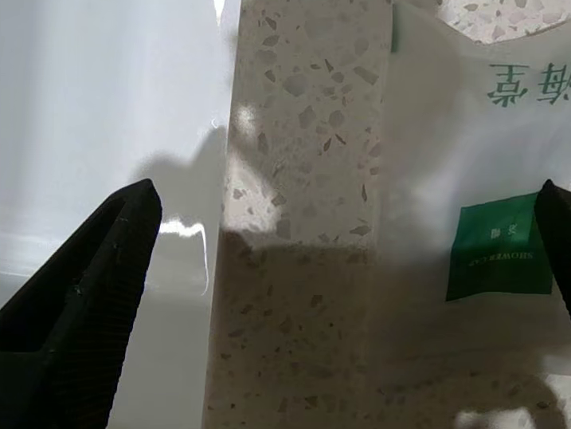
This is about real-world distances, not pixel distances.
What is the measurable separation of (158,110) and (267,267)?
0.152 m

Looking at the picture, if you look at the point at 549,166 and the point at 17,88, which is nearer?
the point at 549,166

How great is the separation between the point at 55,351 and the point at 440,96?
0.321ft

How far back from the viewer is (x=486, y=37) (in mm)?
123

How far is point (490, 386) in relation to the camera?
0.145 m

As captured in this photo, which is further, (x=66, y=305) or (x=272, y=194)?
(x=272, y=194)

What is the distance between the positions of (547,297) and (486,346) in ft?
0.068

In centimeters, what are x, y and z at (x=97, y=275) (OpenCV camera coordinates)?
(-3.6, 1.2, 10.1)

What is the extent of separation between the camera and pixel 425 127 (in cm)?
12.6

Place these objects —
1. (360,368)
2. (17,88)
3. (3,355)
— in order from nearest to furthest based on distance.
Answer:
1. (3,355)
2. (360,368)
3. (17,88)

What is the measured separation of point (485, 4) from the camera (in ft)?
0.398

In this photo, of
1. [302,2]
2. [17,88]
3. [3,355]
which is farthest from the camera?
[17,88]

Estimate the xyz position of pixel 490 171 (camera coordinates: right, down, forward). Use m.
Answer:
(0.050, -0.010, 0.126)

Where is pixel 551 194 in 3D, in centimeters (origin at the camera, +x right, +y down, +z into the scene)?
(6.5, -0.5, 12.4)

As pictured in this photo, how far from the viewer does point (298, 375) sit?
0.147 metres

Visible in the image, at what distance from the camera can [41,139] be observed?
27.7 centimetres

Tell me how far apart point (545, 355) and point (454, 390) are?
0.027 m

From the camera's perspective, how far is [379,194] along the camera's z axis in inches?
5.18

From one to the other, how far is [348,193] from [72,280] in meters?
0.068

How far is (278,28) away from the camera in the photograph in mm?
124

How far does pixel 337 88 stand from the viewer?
12.7 cm

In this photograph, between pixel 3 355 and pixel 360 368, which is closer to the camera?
pixel 3 355

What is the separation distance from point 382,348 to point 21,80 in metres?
0.232
